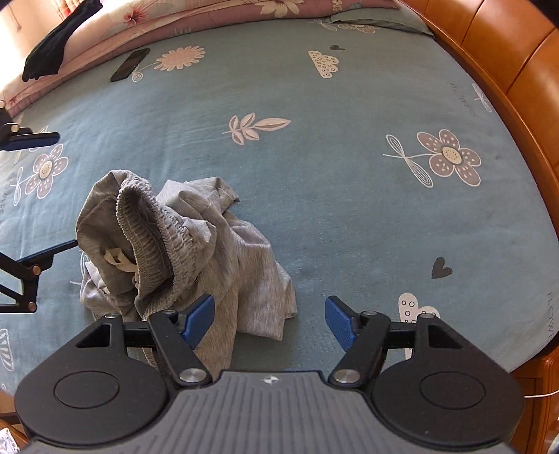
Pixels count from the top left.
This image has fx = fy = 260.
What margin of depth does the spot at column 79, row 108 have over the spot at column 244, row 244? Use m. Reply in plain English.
That's about 0.224 m.
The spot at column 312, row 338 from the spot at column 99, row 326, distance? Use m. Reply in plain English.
Straight line: 0.287 m.
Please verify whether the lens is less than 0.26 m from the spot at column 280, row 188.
No.
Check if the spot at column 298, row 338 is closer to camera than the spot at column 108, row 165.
Yes.
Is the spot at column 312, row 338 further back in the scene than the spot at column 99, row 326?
Yes.
